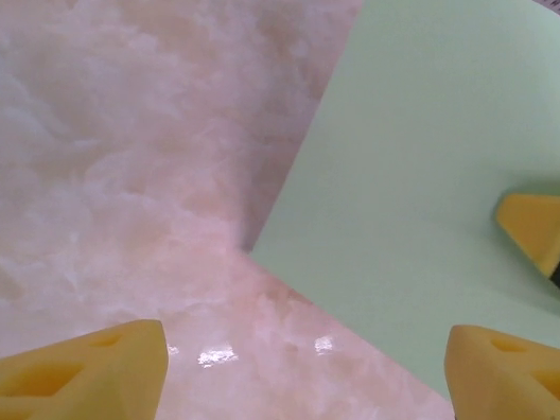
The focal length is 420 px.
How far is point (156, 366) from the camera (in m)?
0.089
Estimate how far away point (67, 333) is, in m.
0.210
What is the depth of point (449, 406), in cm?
33.5
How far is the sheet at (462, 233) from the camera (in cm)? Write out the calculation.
Actual span ~ 18.4 cm
Opposite edges: (404, 365), (558, 16)
Apparent span = sqrt((558 - 404)**2 + (365 - 16)**2) = 381 px
Depth = focal length * actual span / apparent span = 420 * 18.4 / 381 = 20.3 cm
